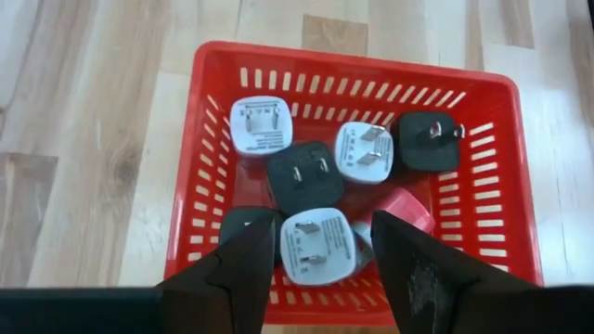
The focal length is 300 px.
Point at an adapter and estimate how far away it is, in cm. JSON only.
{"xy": [306, 186], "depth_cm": 13.9}
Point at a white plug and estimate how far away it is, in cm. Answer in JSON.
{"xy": [261, 112], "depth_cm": 14.6}
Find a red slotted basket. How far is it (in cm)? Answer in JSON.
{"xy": [337, 88], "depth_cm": 14.7}
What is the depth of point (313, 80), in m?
0.15
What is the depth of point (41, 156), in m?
0.17
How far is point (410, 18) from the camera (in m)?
0.22
